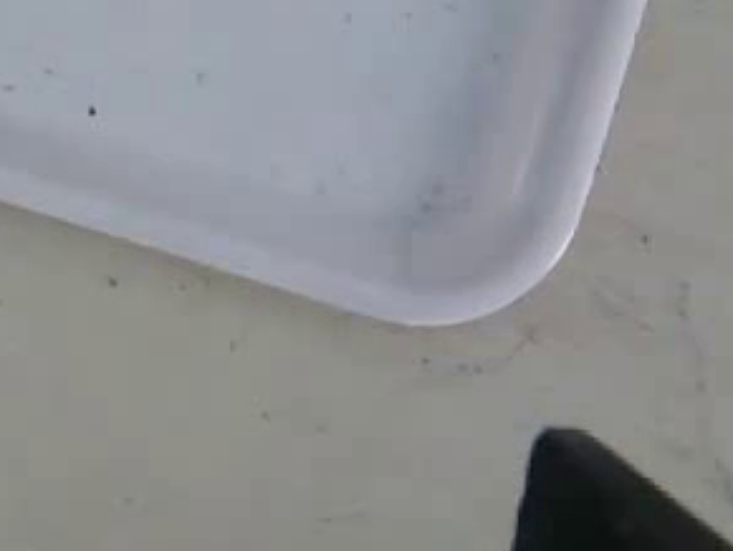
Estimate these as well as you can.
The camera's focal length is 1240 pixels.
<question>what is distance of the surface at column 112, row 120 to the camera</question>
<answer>25.6 centimetres</answer>
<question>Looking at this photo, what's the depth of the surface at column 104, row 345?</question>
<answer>25.6 centimetres</answer>
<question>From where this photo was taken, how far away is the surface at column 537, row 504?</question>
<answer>11.8 centimetres</answer>
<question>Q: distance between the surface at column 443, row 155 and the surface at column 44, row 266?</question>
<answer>8.6 centimetres</answer>
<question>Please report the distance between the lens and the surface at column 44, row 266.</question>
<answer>25.6 centimetres</answer>
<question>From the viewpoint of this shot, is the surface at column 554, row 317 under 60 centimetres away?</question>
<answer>Yes</answer>
